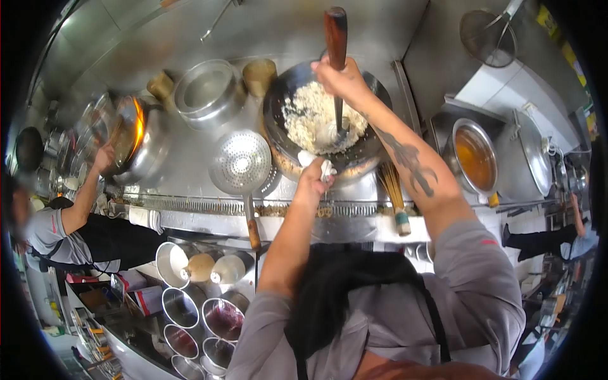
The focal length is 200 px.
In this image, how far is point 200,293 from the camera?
62.7 cm

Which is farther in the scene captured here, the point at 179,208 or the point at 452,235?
the point at 179,208

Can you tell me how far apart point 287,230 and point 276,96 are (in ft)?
1.607

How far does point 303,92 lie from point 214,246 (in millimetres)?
692

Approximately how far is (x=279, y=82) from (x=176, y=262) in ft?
2.591

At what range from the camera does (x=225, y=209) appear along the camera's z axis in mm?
771

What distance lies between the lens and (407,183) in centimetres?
32.7

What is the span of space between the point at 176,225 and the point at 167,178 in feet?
0.893

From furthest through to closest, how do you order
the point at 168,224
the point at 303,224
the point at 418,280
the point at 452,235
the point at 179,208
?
the point at 179,208 → the point at 168,224 → the point at 303,224 → the point at 418,280 → the point at 452,235

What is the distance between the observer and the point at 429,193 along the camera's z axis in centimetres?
29.4

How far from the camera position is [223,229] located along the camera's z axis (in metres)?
0.696

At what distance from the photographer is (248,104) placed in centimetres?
87.8

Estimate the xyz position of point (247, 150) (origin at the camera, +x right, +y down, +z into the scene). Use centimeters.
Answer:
(-23.0, -14.3, 75.2)

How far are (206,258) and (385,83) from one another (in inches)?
44.53

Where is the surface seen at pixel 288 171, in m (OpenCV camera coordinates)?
(-0.058, -0.052, 0.717)

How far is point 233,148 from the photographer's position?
0.753 metres

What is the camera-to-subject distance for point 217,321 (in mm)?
562

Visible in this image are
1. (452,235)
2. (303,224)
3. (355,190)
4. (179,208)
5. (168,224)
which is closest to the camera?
(452,235)

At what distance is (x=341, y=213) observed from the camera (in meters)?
0.753

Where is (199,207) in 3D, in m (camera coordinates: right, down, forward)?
(-0.461, 0.094, 0.767)

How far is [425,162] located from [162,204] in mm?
1024

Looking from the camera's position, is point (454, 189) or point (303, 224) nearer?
point (454, 189)
